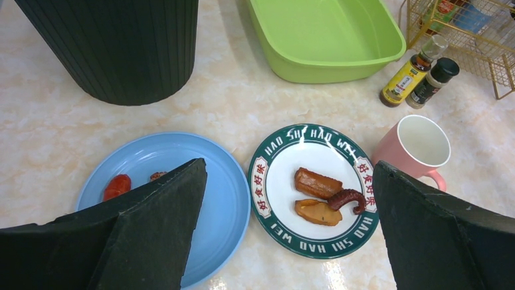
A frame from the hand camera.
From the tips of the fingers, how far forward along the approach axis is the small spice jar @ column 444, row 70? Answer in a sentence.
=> Projected onto the approach axis, the distance from the fingertips to the small spice jar @ column 444, row 70 comes to 31.1 centimetres.
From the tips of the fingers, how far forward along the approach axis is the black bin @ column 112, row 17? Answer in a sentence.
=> Projected onto the approach axis, the distance from the fingertips to the black bin @ column 112, row 17 comes to 19.1 centimetres.
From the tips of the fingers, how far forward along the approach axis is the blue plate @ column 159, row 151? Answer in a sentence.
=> Projected onto the approach axis, the distance from the fingertips to the blue plate @ column 159, row 151 comes to 14.8 centimetres.
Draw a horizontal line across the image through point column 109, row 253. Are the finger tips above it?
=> Yes.
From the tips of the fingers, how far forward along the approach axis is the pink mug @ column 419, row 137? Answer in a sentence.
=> Projected onto the approach axis, the distance from the fingertips to the pink mug @ column 419, row 137 comes to 18.9 centimetres.
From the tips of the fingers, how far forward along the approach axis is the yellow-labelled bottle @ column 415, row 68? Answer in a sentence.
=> Projected onto the approach axis, the distance from the fingertips to the yellow-labelled bottle @ column 415, row 68 comes to 30.4 centimetres.
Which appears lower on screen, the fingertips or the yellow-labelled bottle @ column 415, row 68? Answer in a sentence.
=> The fingertips are lower in the image.
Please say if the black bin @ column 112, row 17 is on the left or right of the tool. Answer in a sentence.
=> Measured against the claw, the black bin @ column 112, row 17 lies left.
